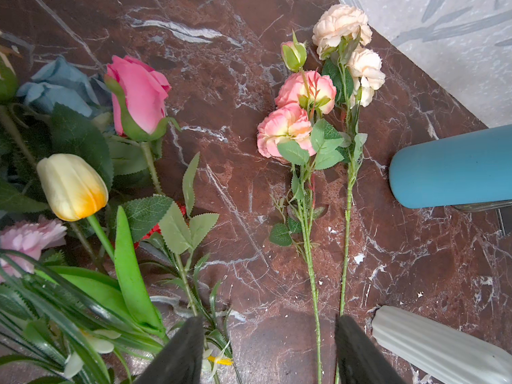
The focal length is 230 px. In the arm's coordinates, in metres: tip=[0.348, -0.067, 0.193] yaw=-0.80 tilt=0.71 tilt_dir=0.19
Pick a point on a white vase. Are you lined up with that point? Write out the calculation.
White vase: at (467, 363)
Going straight down, the gripper lands at: (203, 264)
Gap right in the image ≈ 0.259 m
Gap up in the image ≈ -0.099 m
Image right, in the arm's axes = (cos(yaw), sin(yaw)) = (cos(-0.80), sin(-0.80)) = (0.697, -0.717)
Image up, in the arm's axes = (-sin(yaw), cos(yaw)) = (0.717, 0.697)
Move = gap right × image right + gap up × image up = 0.259 × (0.697, -0.717) + (-0.099) × (0.717, 0.697) = (0.110, -0.255) m
Goal = tip + move = (0.348, -0.067) + (0.110, -0.255) = (0.458, -0.322) m
Distance to move = √(0.110² + (-0.255)²) = 0.278 m
Lined up (within 0.02 m)? 0.278 ≥ 0.02, so no
